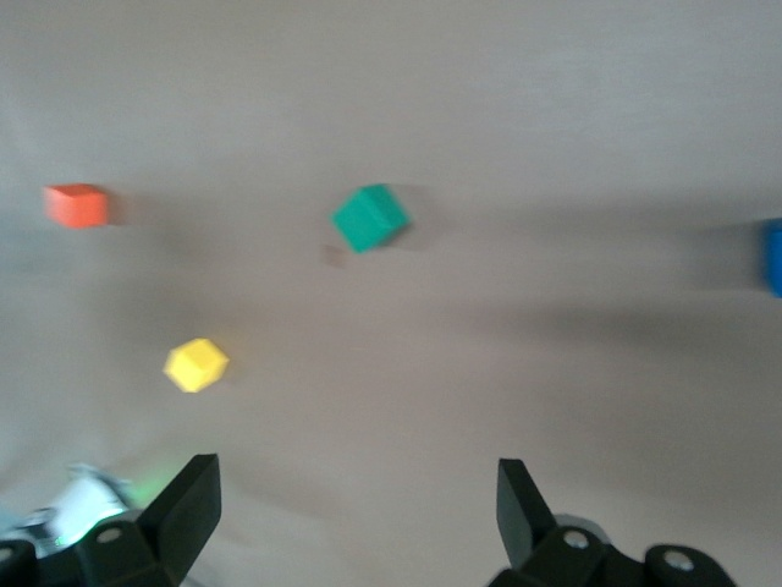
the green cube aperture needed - 0.069 m
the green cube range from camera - 0.457 m
